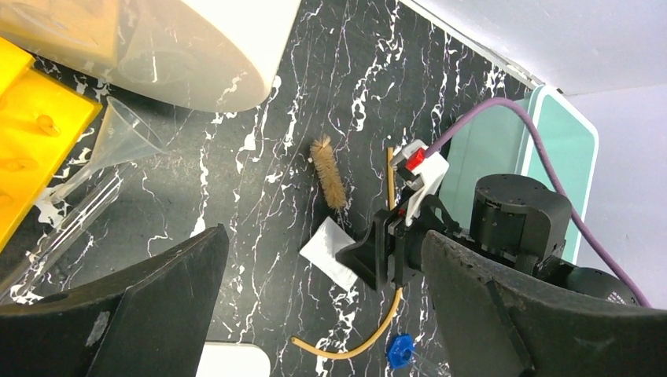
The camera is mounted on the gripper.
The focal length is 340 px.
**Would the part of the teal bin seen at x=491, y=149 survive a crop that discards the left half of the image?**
yes

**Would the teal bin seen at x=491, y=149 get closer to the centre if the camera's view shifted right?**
yes

